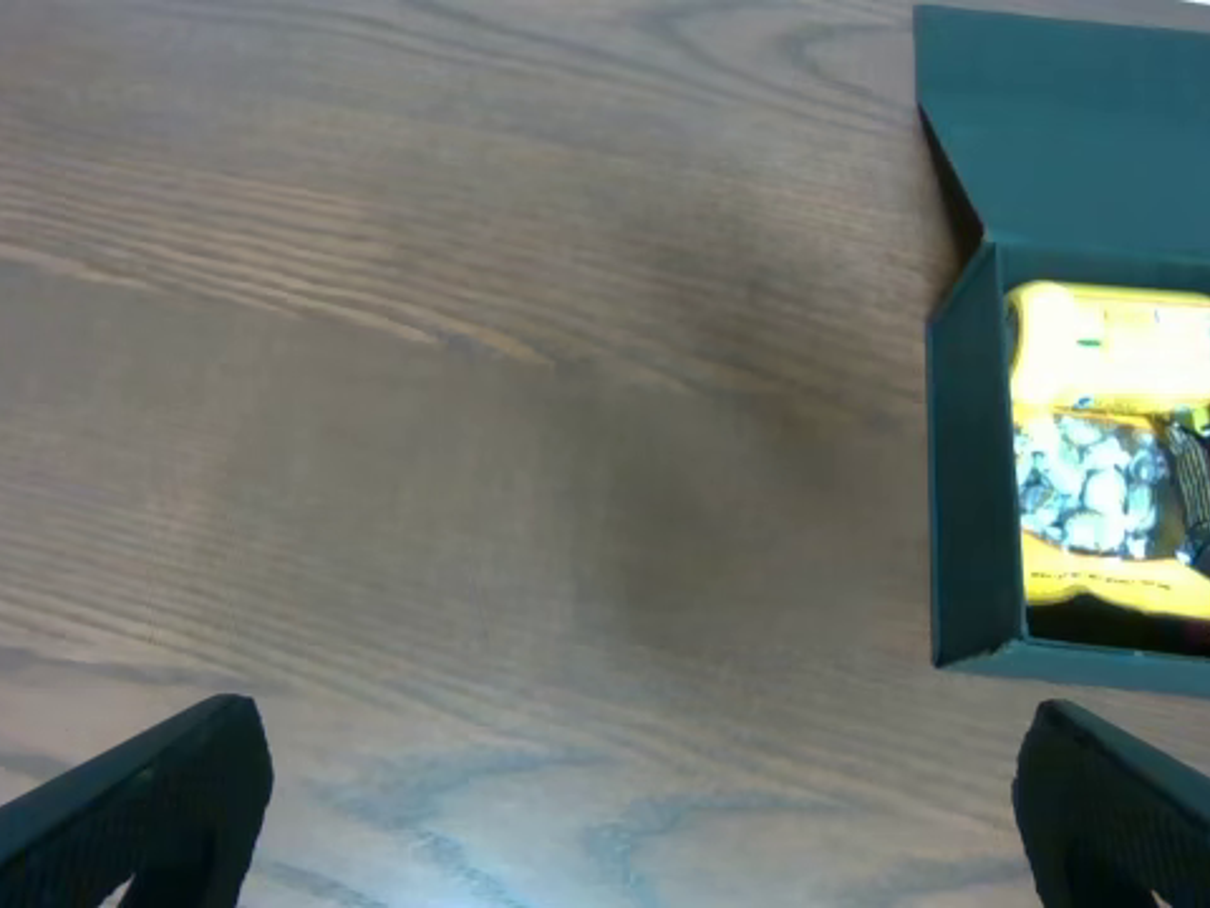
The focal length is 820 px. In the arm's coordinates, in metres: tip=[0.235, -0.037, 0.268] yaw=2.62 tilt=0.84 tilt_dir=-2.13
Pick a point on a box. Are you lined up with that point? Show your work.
Box: at (1115, 185)
Going straight down, the gripper lands at: (604, 775)
Offset right in the picture ≈ 0.255 m
Offset up in the picture ≈ 0.284 m
Picture right, in the arm's axes = (cos(yaw), sin(yaw)) = (cos(2.62), sin(2.62)) = (-0.867, 0.498)
Picture up, in the arm's axes = (-sin(yaw), cos(yaw)) = (-0.498, -0.867)
Move = offset right × picture right + offset up × picture up = 0.255 × (-0.867, 0.498) + 0.284 × (-0.498, -0.867) = (-0.363, -0.119) m
Goal = tip + move = (0.235, -0.037) + (-0.363, -0.119) = (-0.128, -0.156) m
Length of the move = √((-0.363)² + (-0.119)²) = 0.382 m
Lined up (within 0.02 m)? 0.382 ≥ 0.02, so no
